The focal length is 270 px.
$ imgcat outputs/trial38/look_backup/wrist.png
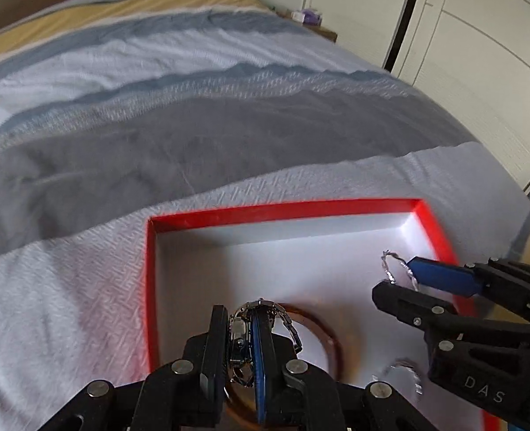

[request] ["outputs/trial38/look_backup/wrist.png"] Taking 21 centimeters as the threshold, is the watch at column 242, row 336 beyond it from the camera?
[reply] no
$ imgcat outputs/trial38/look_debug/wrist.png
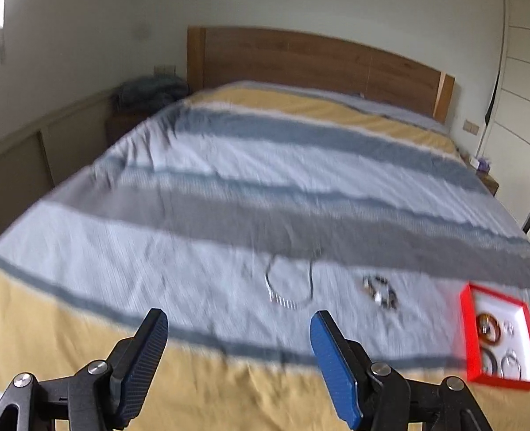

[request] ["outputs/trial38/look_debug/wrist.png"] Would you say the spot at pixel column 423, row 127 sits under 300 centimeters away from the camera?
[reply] yes
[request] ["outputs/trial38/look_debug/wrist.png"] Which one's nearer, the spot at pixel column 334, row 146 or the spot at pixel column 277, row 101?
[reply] the spot at pixel column 334, row 146
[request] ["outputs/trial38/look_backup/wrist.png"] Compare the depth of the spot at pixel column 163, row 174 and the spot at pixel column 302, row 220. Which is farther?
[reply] the spot at pixel column 163, row 174
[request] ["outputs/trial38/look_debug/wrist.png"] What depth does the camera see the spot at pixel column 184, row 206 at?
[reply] 56.1 centimeters
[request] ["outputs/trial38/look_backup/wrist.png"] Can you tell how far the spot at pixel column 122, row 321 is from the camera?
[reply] 13.6 centimeters
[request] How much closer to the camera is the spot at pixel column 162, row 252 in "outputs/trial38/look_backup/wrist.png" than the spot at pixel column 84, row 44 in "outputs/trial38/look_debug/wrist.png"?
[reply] 89.9 centimeters
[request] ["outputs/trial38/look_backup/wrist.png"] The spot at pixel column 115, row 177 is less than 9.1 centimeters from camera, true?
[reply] no
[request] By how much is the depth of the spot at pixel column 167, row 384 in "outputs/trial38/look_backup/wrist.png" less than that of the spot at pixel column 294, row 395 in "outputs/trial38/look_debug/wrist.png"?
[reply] 21.3 centimeters
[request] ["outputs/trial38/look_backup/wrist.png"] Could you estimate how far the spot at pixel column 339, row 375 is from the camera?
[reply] 14.1 centimeters
